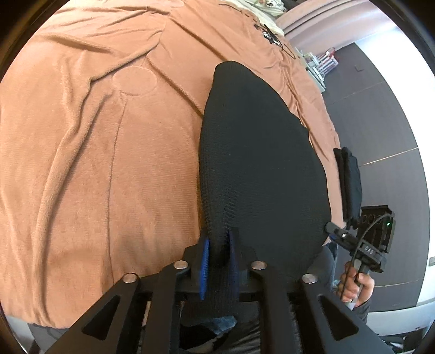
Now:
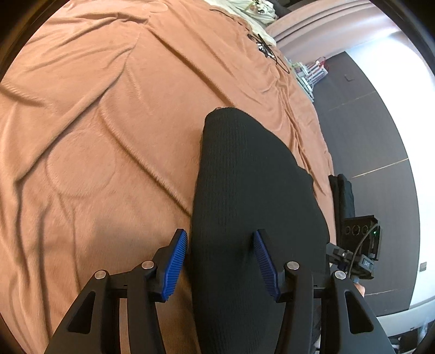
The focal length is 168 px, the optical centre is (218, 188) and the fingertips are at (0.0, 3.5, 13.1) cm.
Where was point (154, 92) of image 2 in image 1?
[180, 55]
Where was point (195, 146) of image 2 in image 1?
[207, 84]
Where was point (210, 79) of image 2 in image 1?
[220, 52]
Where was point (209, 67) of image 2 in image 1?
[219, 45]
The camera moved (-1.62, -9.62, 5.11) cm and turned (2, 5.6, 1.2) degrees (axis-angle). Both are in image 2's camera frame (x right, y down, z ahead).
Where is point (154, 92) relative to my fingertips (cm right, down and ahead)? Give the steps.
In image 1: (180, 55)
Lens distortion: too large to triangulate
Estimated depth ≈ 13.4 cm
Right of the camera ≈ -6.2 cm
Down from the camera ≈ -9.2 cm
From the fingertips = (right, down, depth) - fingertips = (-6.2, -9.2, 13.4) - (0.0, 3.5, 13.1) = (-6.2, -12.7, 0.3) cm
Would closing now pinch that exact spot? no
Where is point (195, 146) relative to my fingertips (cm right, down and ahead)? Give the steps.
In image 1: (207, 84)
Lens distortion: too large to triangulate
Estimated depth ≈ 15.4 cm
Right of the camera ≈ -2.2 cm
Down from the camera ≈ -4.0 cm
From the fingertips = (right, down, depth) - fingertips = (-2.2, -4.0, 15.4) - (0.0, 3.5, 13.1) = (-2.2, -7.5, 2.3) cm
Would closing now pinch that exact spot? no
